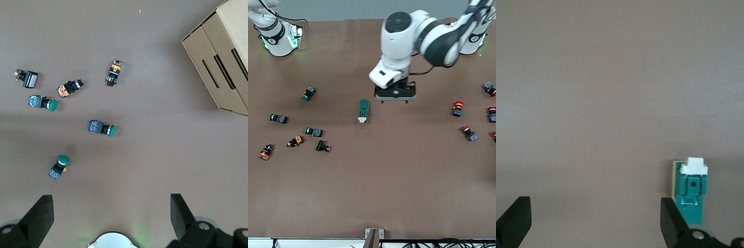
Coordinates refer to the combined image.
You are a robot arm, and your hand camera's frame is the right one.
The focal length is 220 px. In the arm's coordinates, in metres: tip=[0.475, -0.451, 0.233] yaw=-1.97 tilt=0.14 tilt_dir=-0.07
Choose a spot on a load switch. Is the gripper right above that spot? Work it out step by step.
Load switch: at (692, 193)
Where the gripper would land: (610, 166)
Gap right in the picture ≈ 0.131 m
Gap up in the picture ≈ -0.037 m
Picture right, in the arm's axes = (cos(yaw), sin(yaw)) = (cos(-1.97), sin(-1.97)) = (-0.389, -0.921)
Picture up, in the arm's axes = (-sin(yaw), cos(yaw)) = (0.921, -0.389)
Move = gap right · picture right + gap up · picture up = 0.131 · (-0.389, -0.921) + (-0.037) · (0.921, -0.389) = (-0.085, -0.106) m
Target = tip + move = (0.475, -0.451) + (-0.085, -0.106) = (0.390, -0.557) m
Length of the move = √((-0.085)² + (-0.106)²) = 0.136 m
Lined up (within 0.02 m)? 0.136 ≥ 0.02, so no
